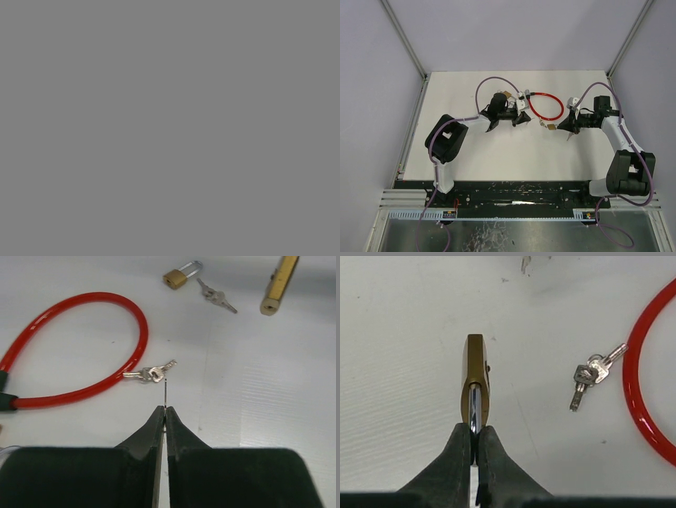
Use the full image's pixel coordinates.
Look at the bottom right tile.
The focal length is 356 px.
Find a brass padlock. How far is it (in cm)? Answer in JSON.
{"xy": [475, 373], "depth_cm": 15.4}
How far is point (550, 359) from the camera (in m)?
0.311
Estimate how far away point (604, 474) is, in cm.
28.0
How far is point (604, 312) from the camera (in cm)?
32.1
